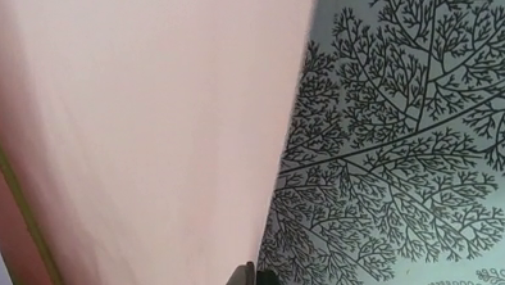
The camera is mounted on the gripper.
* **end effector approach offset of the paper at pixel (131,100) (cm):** 8
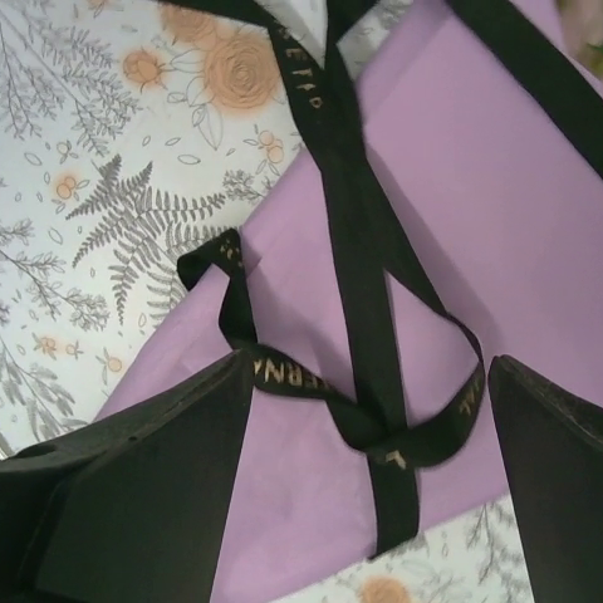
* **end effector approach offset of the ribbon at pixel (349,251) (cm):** 10
